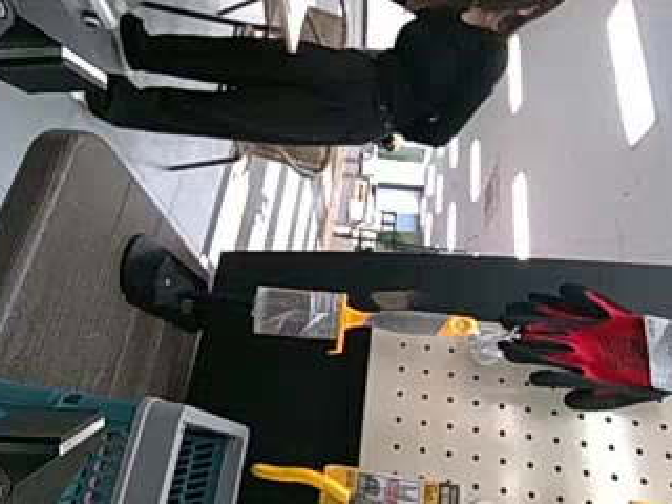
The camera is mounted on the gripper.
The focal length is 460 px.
basket visible?
Answer:
yes
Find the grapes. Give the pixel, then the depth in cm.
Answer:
grapes not visible
Which is nearer to us in this shot, the spot at pixel (374, 91) or the spot at pixel (589, 269)?
Answer:
spot at pixel (589, 269)
